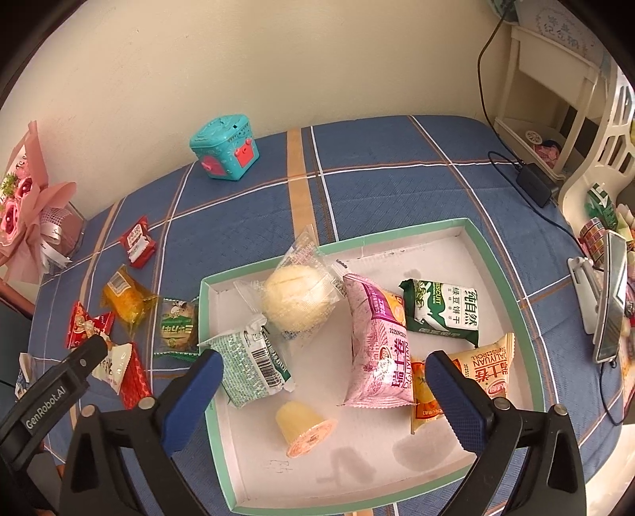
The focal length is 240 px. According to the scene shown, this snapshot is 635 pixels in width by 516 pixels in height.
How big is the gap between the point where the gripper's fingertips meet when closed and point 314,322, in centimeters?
6.8

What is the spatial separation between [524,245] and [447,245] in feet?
0.400

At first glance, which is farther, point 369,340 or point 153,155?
point 153,155

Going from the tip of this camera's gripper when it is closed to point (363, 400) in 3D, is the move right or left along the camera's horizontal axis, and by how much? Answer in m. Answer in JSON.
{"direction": "right", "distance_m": 0.027}

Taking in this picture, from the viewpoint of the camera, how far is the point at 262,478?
16.4 centimetres

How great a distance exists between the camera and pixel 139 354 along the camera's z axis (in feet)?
0.764

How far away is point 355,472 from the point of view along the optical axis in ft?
0.525

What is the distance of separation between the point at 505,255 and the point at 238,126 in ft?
1.285

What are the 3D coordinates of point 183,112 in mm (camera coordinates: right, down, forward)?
(-268, -324, 334)

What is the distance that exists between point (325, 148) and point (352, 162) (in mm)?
60

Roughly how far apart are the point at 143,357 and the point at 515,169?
635 mm

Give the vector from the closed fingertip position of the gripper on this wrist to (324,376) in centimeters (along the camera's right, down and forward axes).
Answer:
(0.1, 4.8, 7.4)

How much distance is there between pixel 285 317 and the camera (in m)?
0.191

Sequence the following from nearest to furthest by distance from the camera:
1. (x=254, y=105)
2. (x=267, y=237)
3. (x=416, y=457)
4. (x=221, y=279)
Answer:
(x=416, y=457) → (x=221, y=279) → (x=267, y=237) → (x=254, y=105)

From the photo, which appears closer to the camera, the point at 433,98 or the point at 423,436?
the point at 423,436

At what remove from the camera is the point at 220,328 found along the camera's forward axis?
23.4cm

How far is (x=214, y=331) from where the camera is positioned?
0.744ft

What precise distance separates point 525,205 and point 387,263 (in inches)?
10.25

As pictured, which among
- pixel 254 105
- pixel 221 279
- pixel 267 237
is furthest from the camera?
pixel 254 105

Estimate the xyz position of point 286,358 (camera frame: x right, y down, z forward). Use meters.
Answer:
(-0.032, 0.072, 0.214)

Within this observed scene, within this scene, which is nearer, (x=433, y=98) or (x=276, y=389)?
(x=276, y=389)

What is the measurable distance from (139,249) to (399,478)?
1.358ft

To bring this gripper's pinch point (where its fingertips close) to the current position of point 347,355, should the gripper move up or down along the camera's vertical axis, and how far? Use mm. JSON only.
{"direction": "down", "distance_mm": 30}

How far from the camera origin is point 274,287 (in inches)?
7.59

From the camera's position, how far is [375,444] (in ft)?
0.556

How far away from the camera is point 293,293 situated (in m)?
0.189

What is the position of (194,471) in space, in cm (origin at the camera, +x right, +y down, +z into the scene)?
(-13.0, 19.7, 16.7)
